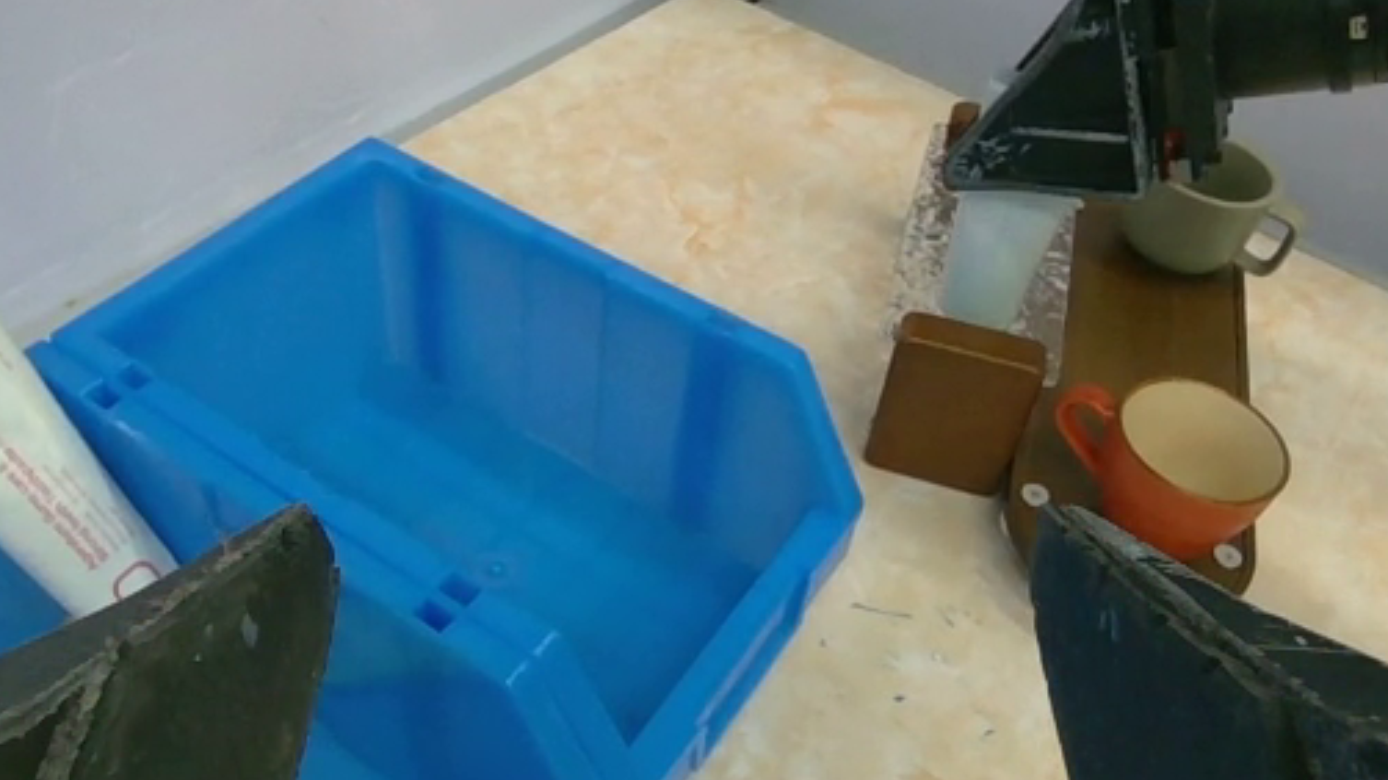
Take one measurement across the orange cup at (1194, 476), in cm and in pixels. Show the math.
Actual size ≈ 6.2 cm
Opposite edges: (1120, 401), (1245, 527)
Size in pixels = √((1245 - 1120)² + (527 - 401)²) = 177 px
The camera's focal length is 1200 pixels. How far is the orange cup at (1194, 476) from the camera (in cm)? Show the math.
Depth = focal length · actual size / size in pixels = 1200 · 6.2 / 177 = 42.0 cm
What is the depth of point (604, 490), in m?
0.503
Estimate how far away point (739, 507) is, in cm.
46.5
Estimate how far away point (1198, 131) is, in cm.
39.7
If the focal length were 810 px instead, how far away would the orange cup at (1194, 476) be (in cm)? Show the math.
Depth = focal length · actual size / size in pixels = 810 · 6.2 / 177 = 28.4 cm
